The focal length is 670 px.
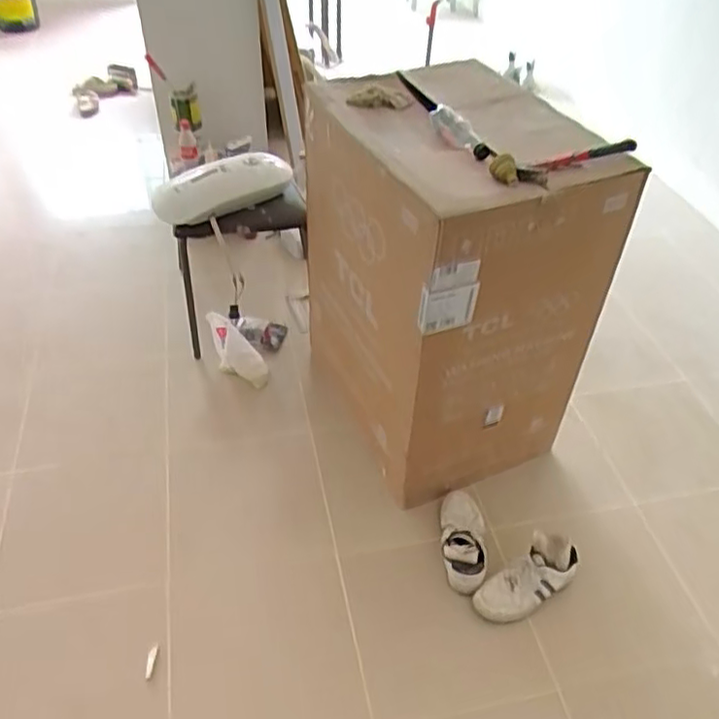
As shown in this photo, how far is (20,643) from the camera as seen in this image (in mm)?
1503

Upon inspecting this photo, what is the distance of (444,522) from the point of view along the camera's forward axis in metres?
1.712

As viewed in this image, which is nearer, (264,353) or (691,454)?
(691,454)

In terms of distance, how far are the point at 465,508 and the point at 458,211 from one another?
2.767 ft

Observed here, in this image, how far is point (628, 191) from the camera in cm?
136.5

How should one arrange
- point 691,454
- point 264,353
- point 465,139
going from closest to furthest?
point 465,139, point 691,454, point 264,353

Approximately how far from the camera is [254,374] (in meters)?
2.103

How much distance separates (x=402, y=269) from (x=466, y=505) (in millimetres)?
723

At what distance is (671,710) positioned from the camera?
1484mm

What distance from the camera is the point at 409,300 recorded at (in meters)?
1.375

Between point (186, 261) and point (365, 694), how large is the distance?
5.276ft

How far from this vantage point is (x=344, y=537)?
1938 mm

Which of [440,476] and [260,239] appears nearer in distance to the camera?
[440,476]

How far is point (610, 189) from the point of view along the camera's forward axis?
4.396 ft

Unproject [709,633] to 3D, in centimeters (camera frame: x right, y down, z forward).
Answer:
(84.9, 66.3, 161.4)

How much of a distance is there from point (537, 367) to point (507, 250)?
0.437 metres

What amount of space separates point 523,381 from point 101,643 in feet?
3.850

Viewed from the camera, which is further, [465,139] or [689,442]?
[689,442]

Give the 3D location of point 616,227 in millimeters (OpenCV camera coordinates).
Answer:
(540, -276, 1398)

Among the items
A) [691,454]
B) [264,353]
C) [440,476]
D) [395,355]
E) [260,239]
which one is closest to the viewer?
[395,355]

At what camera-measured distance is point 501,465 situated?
190.9 cm

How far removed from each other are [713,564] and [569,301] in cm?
86.4

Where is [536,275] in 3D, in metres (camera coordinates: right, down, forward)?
(0.365, -0.173, 1.370)
